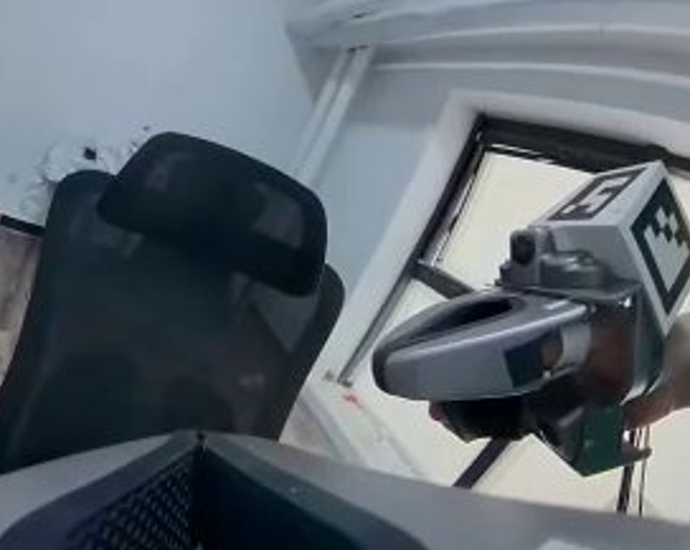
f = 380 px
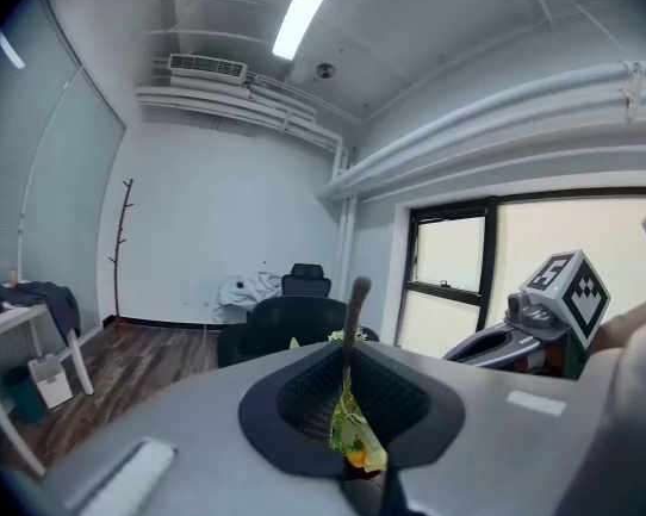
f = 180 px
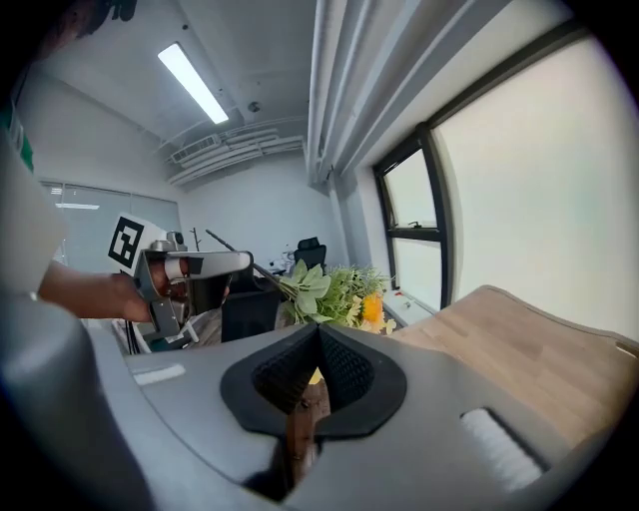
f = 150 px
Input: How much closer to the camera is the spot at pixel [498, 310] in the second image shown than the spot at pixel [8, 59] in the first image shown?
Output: 33 centimetres
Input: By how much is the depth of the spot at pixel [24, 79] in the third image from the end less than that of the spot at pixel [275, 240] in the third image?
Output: 132 centimetres
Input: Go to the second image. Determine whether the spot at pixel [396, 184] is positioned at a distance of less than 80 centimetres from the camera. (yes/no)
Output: no
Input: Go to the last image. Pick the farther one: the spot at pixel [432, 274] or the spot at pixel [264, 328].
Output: the spot at pixel [432, 274]
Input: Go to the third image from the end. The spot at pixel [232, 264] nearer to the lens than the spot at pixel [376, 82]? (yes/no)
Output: yes
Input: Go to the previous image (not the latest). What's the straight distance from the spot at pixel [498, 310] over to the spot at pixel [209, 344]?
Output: about 286 centimetres
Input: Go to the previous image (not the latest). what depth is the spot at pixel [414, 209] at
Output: about 190 centimetres
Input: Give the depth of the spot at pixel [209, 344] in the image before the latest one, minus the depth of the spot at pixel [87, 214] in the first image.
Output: 127 centimetres
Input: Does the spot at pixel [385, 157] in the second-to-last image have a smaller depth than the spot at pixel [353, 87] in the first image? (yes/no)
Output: yes
